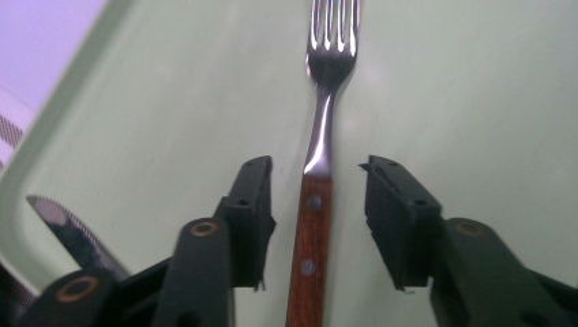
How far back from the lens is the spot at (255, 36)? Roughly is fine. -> 15 cm
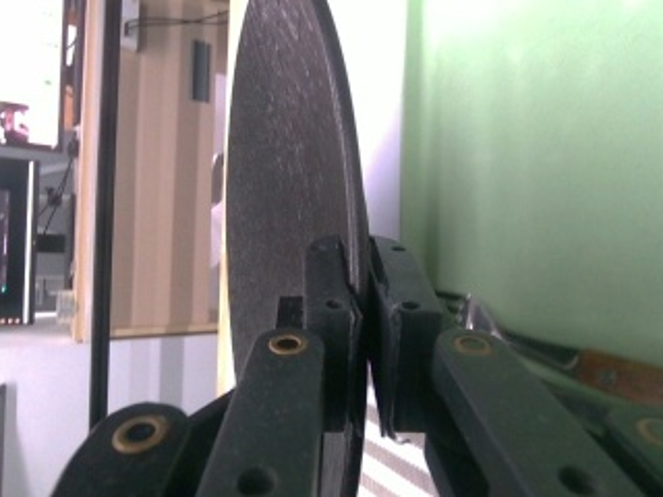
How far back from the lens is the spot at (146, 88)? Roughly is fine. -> 147 cm
